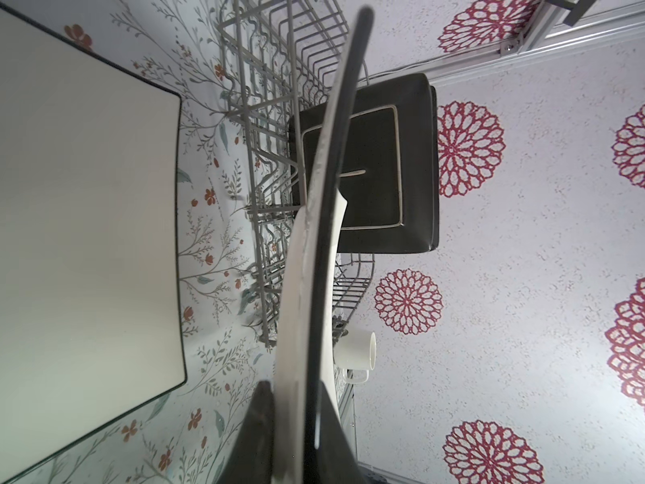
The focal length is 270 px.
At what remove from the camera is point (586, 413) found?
2.241 feet

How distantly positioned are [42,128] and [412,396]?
0.913m

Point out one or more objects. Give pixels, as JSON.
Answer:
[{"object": "plate", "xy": [318, 251]}]

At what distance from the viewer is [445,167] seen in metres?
0.710

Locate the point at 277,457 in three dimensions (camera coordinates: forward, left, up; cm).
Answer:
(6.2, 1.1, -4.7)

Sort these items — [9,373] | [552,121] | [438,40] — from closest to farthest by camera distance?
[9,373], [438,40], [552,121]

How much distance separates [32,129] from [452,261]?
77.9 cm

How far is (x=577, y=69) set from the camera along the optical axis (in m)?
0.615

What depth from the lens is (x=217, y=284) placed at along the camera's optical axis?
279mm

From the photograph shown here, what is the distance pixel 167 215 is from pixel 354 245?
0.247 meters

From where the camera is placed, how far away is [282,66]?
1.384 ft

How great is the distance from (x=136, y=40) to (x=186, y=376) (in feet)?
0.879

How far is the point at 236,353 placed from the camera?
0.307 m

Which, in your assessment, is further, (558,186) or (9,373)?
(558,186)

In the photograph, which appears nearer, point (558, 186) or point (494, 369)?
point (558, 186)

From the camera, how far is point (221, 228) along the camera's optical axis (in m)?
0.286

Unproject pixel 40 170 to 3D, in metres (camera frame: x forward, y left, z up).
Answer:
(0.138, 0.163, 0.039)

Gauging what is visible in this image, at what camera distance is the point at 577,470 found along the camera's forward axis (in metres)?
0.702
